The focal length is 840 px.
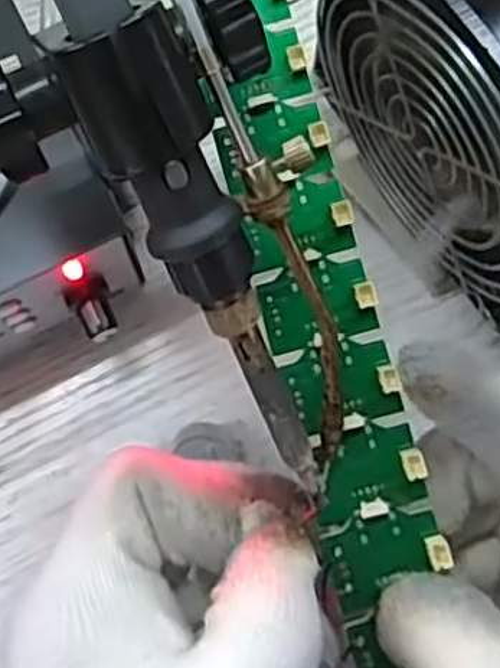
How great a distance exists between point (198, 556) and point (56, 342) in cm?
11.4

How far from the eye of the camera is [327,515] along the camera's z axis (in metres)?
0.23

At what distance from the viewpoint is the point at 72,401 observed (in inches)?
12.09

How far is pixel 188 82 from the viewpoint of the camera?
0.17m

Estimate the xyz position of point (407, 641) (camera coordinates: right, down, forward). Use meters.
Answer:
(0.036, 0.070, 0.220)

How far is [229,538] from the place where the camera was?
22.2cm

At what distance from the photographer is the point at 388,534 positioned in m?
0.23

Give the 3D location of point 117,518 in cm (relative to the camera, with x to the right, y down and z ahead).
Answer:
(-3.3, 4.3, 21.9)

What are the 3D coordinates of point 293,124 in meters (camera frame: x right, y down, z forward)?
(0.012, -0.058, 0.225)

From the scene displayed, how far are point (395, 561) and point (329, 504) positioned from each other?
2.2cm

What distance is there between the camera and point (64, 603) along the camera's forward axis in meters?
0.22

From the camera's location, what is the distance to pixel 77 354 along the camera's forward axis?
12.13 inches

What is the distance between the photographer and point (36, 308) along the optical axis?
0.28 metres

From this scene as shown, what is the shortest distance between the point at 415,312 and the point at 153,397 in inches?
3.97

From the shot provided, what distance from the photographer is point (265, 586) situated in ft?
0.68
